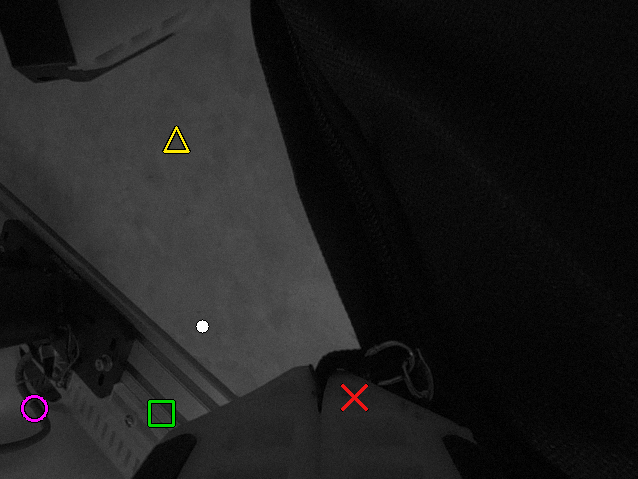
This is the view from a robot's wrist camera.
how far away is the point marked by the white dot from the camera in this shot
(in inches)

10.7 in.

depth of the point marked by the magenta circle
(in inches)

I'd estimate 14.2 in.

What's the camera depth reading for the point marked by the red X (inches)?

Roughly 3.0 in.

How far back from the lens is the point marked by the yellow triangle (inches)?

Somewhere near 10.9 in.

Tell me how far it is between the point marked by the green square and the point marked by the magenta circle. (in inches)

Just about 6.4 in.

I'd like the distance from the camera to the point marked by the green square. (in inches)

Close to 11.6 in.

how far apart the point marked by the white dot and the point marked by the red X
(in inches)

About 8.5 in, straight-line.

